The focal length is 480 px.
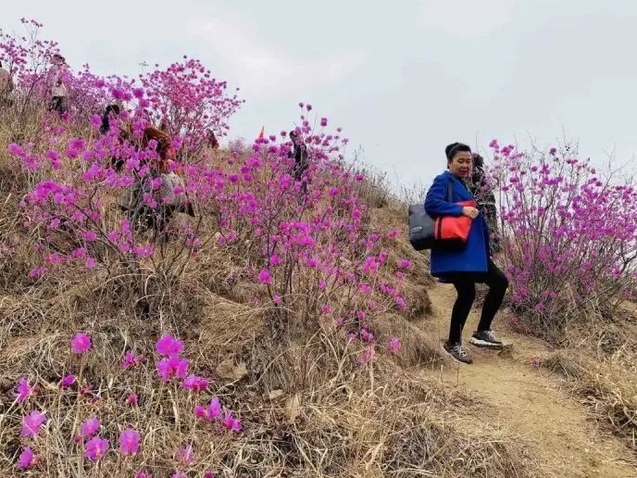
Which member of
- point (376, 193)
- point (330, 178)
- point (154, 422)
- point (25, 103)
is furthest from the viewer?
point (376, 193)

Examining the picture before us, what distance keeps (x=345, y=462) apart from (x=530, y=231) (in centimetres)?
327

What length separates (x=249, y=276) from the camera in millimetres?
3314

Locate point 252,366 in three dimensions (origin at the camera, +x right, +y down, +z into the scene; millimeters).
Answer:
(-329, 633, 2387)

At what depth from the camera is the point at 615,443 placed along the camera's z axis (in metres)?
2.47

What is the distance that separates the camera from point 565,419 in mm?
2663

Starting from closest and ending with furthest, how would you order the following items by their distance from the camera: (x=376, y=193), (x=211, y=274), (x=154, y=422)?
(x=154, y=422), (x=211, y=274), (x=376, y=193)

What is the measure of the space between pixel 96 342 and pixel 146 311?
433 millimetres

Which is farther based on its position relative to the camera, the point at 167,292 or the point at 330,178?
the point at 330,178

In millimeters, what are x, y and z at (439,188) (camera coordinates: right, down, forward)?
(821, -343, 3258)

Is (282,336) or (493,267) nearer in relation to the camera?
(282,336)

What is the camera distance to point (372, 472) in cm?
180

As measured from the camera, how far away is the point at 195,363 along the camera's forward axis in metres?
2.32

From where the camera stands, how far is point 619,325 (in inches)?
165

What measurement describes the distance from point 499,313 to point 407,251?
168cm

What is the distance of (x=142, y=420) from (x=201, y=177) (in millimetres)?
1797

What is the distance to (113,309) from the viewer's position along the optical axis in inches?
100

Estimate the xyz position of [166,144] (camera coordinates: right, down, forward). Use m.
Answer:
(-1.09, -0.67, 3.43)

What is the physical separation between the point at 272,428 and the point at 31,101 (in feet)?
14.3

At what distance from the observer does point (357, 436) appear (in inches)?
76.9

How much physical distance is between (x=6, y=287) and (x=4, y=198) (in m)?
1.02

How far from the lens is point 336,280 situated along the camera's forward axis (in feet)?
9.23

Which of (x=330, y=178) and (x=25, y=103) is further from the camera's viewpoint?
(x=330, y=178)
